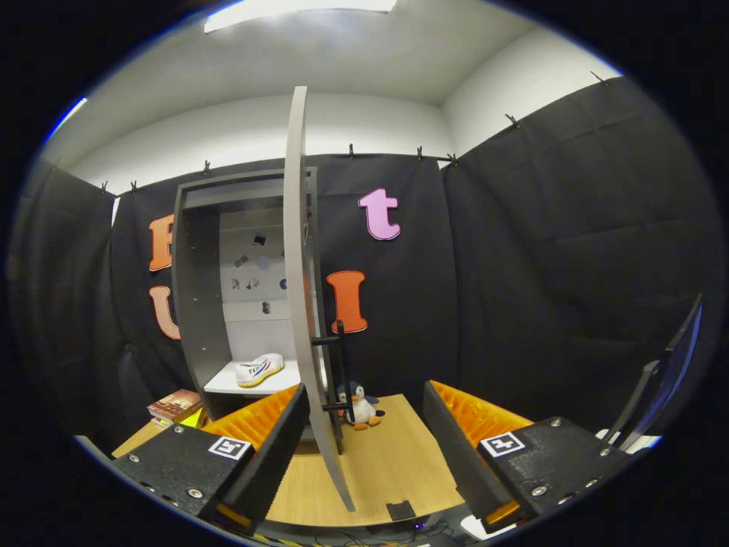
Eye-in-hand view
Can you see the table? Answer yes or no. Yes
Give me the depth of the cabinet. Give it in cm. 60cm
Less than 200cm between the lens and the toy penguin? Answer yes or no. Yes
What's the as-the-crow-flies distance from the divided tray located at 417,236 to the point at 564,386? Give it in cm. Divided tray not visible
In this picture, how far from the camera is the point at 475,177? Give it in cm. 104cm
